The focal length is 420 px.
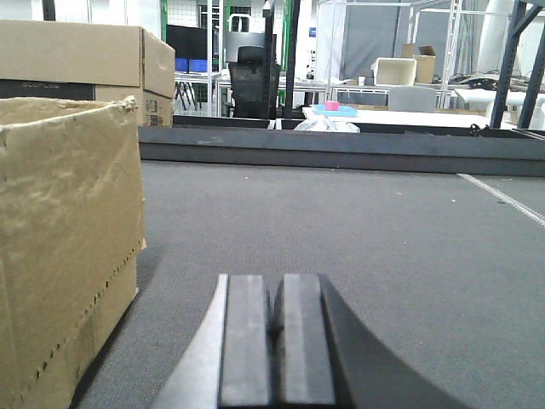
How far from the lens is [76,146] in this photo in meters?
0.27

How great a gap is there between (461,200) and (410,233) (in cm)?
24.2

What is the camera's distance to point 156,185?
0.79 m

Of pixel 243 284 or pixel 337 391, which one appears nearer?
pixel 337 391

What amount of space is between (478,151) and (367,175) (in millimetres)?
305

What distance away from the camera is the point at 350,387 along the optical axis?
0.229 feet

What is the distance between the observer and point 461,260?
554mm

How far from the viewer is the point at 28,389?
224mm

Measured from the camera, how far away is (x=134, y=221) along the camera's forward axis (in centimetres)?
39.5

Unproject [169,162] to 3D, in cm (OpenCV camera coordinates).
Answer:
(-23.6, -6.4, 96.8)

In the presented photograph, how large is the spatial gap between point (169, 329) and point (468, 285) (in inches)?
13.29

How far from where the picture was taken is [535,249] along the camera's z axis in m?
0.60

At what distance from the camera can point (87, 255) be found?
29.4 cm

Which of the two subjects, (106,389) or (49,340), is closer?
(49,340)

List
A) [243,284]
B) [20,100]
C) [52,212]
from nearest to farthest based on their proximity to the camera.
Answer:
[243,284]
[52,212]
[20,100]

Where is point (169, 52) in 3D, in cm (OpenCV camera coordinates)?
(-27.1, -36.7, 112.9)

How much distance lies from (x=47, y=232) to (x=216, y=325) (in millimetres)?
185

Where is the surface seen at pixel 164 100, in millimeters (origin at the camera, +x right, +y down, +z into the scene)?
(-281, -237, 1112)

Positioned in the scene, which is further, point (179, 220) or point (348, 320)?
point (179, 220)

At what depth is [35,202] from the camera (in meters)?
0.23

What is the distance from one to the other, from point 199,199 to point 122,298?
1.169 feet

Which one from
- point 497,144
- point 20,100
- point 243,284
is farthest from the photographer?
point 497,144

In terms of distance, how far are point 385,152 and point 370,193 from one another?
0.773ft
